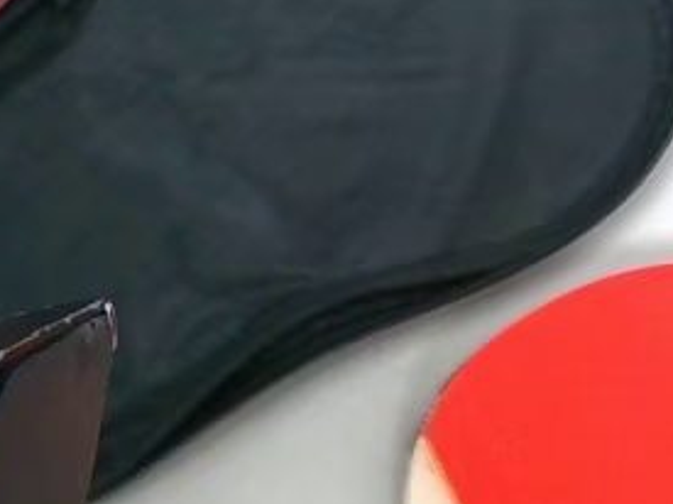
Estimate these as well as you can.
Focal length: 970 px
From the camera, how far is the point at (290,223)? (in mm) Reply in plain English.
From the lens, the point at (290,223) is about 236 mm away.

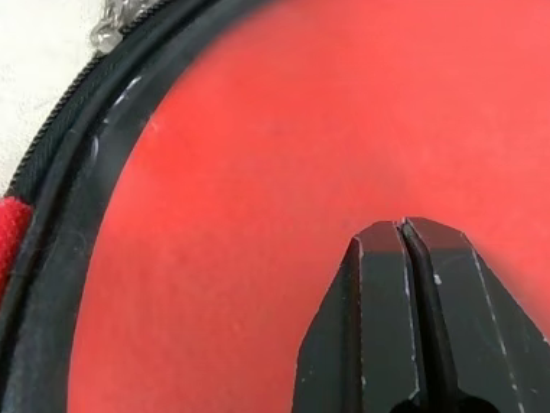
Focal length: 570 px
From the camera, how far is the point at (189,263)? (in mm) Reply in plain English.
From the lens, the point at (189,263) is about 99 mm away.

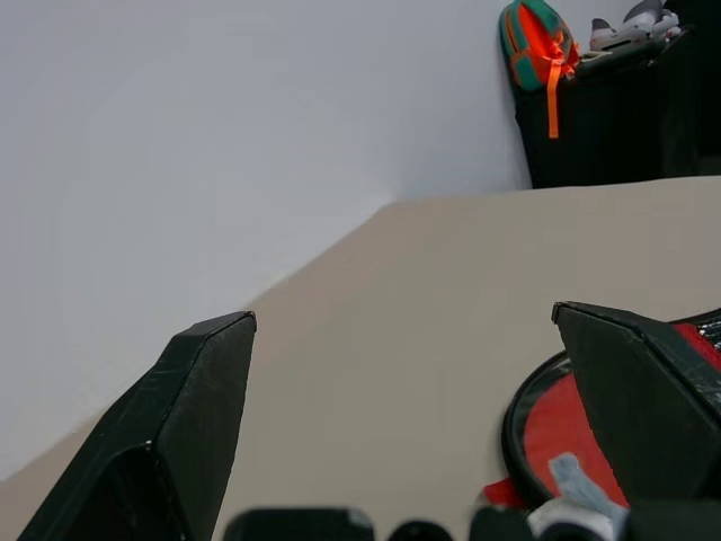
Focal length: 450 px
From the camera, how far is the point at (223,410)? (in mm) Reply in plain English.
From the lens, the point at (223,410) is about 81 mm away.

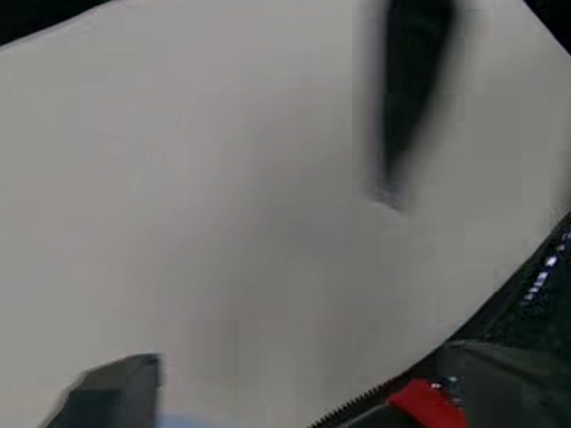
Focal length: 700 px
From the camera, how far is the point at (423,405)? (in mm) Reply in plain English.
From the lens, the point at (423,405) is about 200 mm away.

